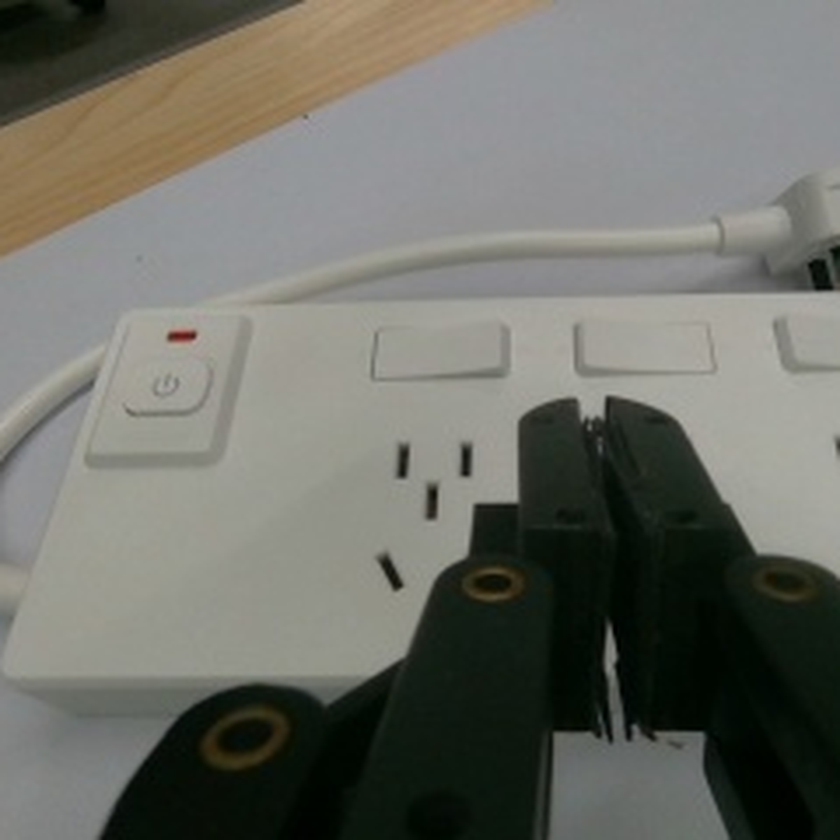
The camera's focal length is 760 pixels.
Since the switch at pixel [628, 348] won't move, the power strip at pixel [295, 439] must go to the right in the image to meet it.
To reach the power button at pixel [169, 386], the switch at pixel [628, 348] would have to move horizontally in the image, toward the left.
